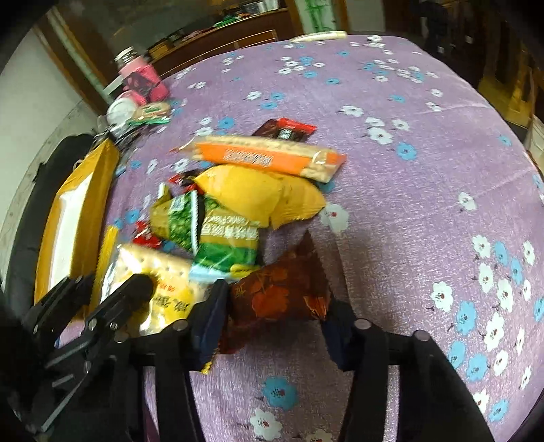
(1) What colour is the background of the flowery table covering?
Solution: Purple
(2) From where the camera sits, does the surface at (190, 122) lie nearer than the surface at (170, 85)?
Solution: yes
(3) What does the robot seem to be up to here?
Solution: It seems to be picking up or setting down a snack packet on a table with other packets.
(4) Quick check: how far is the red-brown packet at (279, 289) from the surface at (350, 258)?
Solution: around 6.0 cm
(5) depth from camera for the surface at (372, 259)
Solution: around 12.4 cm
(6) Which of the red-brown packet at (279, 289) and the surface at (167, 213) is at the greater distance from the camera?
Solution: the surface at (167, 213)
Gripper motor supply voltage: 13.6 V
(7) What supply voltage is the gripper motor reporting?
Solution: 13.6 V
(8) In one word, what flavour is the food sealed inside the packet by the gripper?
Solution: Unknown
